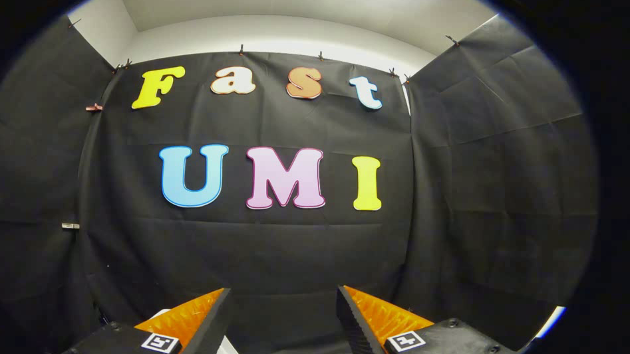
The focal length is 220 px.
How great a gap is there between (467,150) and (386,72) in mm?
928

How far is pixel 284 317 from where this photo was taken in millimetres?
806

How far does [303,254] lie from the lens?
900 mm

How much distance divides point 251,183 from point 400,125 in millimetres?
993

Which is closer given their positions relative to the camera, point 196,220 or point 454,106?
point 196,220

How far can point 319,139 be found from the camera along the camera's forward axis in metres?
1.085

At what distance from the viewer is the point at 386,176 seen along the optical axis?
1.142m

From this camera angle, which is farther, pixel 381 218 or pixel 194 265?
pixel 381 218

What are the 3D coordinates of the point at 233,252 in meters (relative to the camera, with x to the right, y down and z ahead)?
(-0.337, 0.358, 0.816)

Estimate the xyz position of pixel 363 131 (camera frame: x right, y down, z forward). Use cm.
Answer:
(27.5, -29.8, 118.4)

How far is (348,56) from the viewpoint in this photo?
1369 millimetres

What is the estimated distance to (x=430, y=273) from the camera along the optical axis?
36.77 inches

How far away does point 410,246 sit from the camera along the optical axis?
3.608ft

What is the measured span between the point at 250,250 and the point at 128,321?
941mm

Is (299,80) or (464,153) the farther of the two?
(299,80)

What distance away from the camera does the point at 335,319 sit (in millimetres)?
877

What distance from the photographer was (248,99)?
3.375ft

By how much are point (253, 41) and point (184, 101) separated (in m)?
0.709

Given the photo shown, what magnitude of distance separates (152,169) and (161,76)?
2.262ft

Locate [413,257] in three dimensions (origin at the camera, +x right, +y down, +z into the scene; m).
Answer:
(0.568, 0.491, 1.056)

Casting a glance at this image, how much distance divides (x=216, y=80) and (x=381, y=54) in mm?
1346
